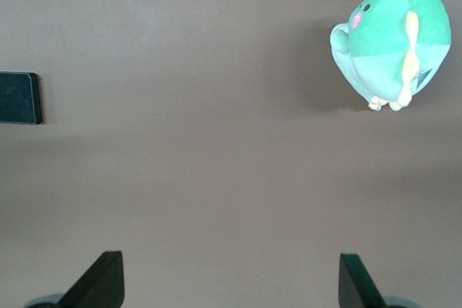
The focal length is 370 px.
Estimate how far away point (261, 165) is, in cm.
58.8
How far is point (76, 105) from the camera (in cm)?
60.0
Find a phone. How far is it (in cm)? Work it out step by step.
Position in the image: (17, 98)
Opposite edges: (16, 72), (16, 124)
Span in the image = 124 - 72 = 52 px
Real span: about 8.5 cm
Depth = focal length * real span / span in the image = 370 * 8.5 / 52 = 60.5 cm
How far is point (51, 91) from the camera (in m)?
0.599
